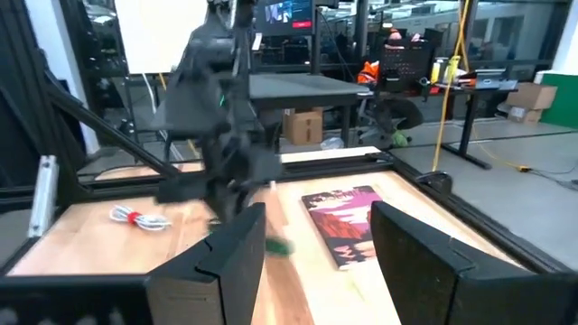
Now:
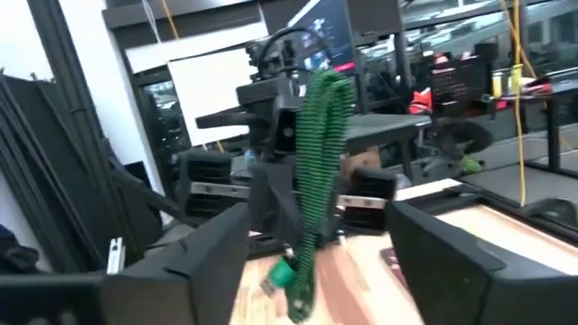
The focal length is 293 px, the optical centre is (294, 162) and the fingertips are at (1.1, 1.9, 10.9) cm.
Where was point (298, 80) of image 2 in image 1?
[255, 27]
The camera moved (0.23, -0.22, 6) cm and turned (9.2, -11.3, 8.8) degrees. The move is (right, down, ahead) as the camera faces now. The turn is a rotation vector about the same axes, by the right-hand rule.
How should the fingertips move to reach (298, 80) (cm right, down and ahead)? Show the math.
Same point in image 1: (255, 27)
Lens distortion: small
Without the rotation = (255, 27) rotated by (-9.2, 11.3, -8.8) degrees = (298, 84)
Disparity in y = 84 − 80 = 4 px, too small to triangulate
Depth ≈ 29.1 cm
Right of the camera = (x − centre x) × depth / focal length = (298 − 294) × 29.1 / 293 = 0.4 cm
Down from the camera = (y − centre y) × depth / focal length = (80 − 162) × 29.1 / 293 = -8.1 cm
Offset = (right, down, depth) − fingertips = (0.4, -8.1, 29.1) − (1.1, 1.9, 10.9) = (-0.7, -10.0, 18.2) cm
Is that point where the fingertips would close? no
